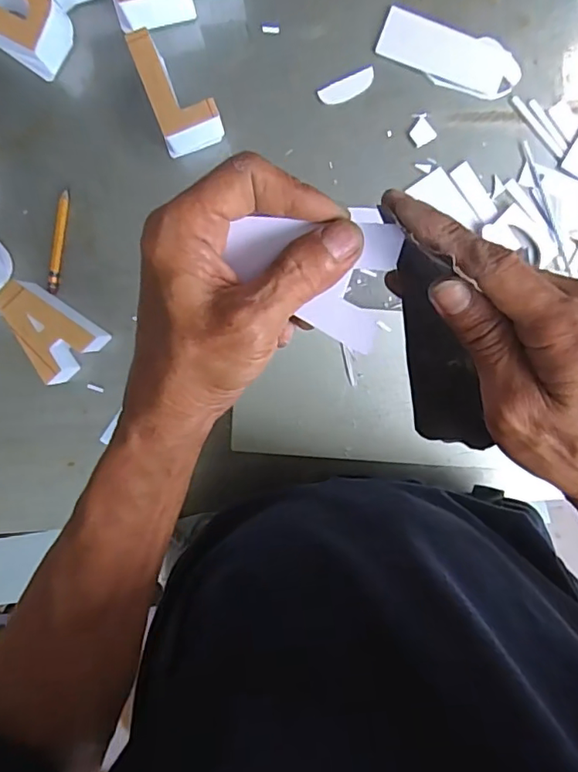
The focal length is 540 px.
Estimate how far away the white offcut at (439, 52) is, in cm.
45.8
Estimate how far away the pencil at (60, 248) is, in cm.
47.7
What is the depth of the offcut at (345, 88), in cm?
46.1
